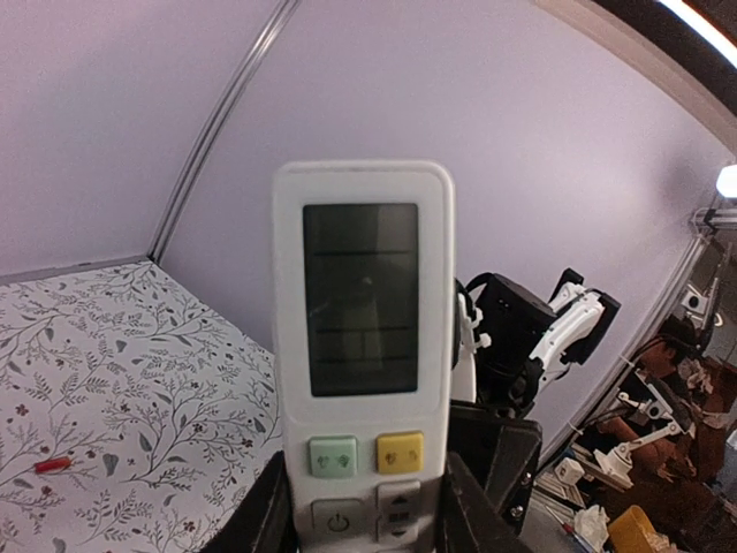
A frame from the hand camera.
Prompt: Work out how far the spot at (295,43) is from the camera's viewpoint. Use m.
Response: 0.757 metres

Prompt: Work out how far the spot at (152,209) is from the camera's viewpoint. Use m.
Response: 0.785 metres

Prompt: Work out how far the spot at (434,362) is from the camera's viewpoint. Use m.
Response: 0.079 metres

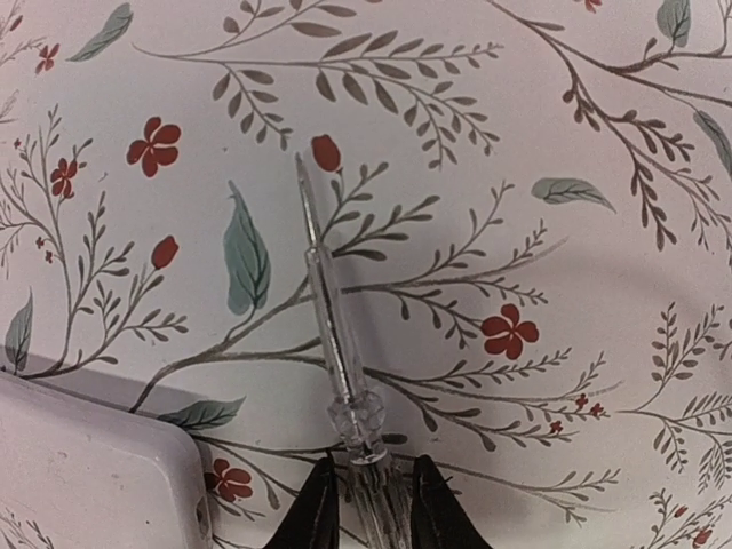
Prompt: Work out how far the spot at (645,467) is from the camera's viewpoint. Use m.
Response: 0.093 metres

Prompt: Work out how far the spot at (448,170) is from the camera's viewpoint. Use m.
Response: 0.089 metres

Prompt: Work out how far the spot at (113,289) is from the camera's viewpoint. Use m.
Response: 0.094 metres

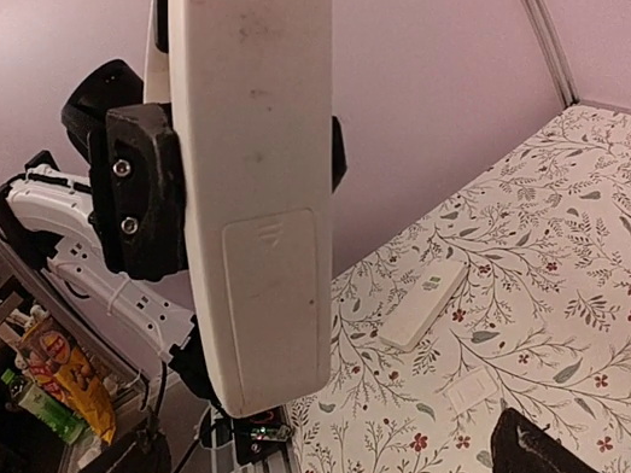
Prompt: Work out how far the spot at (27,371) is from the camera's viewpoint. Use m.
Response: 0.675 metres

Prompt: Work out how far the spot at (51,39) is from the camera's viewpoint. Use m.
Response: 0.482 metres

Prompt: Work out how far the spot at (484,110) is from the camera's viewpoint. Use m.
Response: 0.679 metres

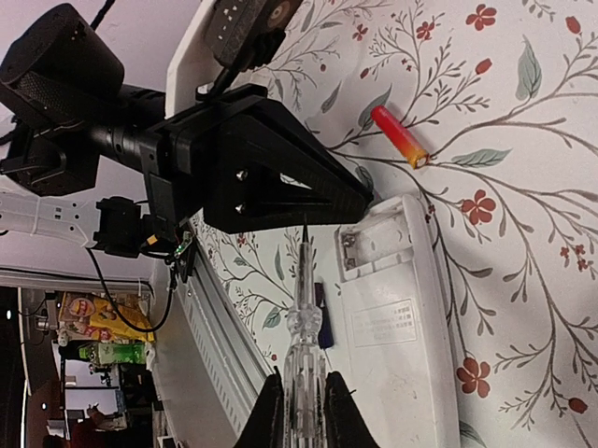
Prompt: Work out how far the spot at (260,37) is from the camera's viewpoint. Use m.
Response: 0.124 metres

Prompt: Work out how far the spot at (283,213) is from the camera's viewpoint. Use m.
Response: 0.166 metres

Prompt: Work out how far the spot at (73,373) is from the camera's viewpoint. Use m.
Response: 2.853 metres

